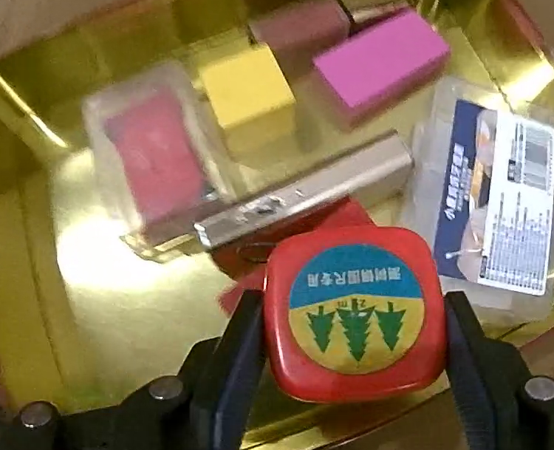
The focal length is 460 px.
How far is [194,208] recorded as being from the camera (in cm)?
19.0

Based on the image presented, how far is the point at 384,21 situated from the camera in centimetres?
20.6

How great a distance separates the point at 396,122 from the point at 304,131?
4.4 centimetres

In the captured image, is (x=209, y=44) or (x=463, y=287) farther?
(x=209, y=44)

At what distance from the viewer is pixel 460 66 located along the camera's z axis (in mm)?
214

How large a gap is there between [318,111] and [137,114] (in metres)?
0.086

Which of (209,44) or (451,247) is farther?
(209,44)

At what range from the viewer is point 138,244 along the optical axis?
0.200 metres

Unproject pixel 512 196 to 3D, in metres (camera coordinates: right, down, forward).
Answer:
(0.097, -0.010, 0.171)

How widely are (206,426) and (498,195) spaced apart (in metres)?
0.149

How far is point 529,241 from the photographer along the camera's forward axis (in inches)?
6.49

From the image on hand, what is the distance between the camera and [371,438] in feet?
0.587

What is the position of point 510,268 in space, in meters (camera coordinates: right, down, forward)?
(0.091, 0.020, 0.163)

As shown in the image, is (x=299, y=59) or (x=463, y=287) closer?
(x=463, y=287)

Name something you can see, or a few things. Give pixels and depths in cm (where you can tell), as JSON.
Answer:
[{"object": "pink block", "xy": [380, 64], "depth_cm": 19.8}, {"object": "clear labelled case", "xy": [498, 216]}, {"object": "red tape measure", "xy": [354, 312], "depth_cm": 10.5}, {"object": "yellow block", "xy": [247, 94], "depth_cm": 18.5}, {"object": "metal bar", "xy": [302, 197], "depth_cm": 16.9}, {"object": "red insert", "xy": [151, 145]}]

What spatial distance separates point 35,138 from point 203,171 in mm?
112

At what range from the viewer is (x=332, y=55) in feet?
0.661

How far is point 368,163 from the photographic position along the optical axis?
169mm
